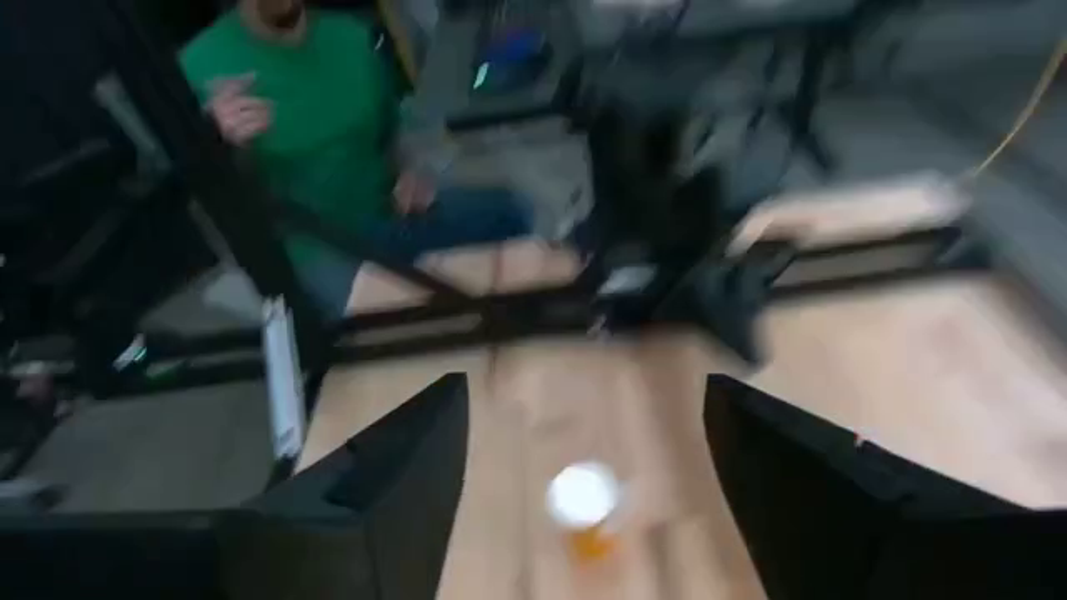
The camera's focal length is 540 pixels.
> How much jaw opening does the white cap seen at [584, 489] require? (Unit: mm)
51 mm
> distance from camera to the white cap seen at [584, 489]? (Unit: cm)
38.6 cm
